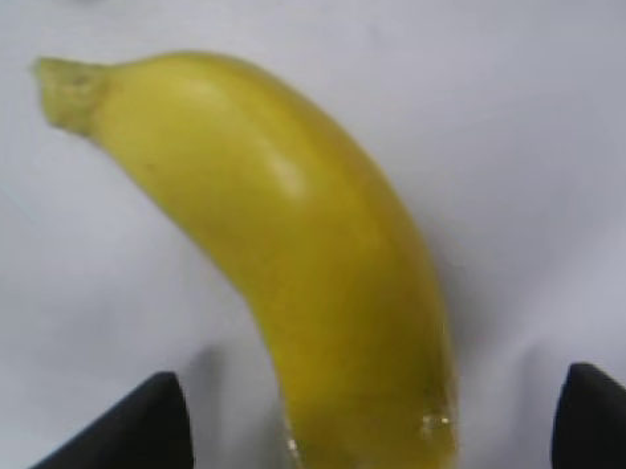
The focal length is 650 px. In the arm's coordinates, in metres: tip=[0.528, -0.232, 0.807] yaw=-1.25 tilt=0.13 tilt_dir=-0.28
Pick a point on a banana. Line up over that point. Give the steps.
Banana: pixel (316, 300)
Where the gripper would land: (377, 425)
Gap right in the image ≈ -0.010 m
Gap up in the image ≈ 0.027 m
Image right, in the arm's axes = (cos(yaw), sin(yaw)) = (cos(-1.25), sin(-1.25)) = (0.315, -0.949)
Image up, in the arm's axes = (-sin(yaw), cos(yaw)) = (0.949, 0.315)
Move = gap right × image right + gap up × image up = -0.010 × (0.315, -0.949) + 0.027 × (0.949, 0.315) = (0.022, 0.018) m
New position = tip + move = (0.528, -0.232) + (0.022, 0.018) = (0.550, -0.214) m
Distance to move = √(0.022² + 0.018²) = 0.028 m
Lined up to begin with (within 0.02 m)? 0.028 ≥ 0.02, so no
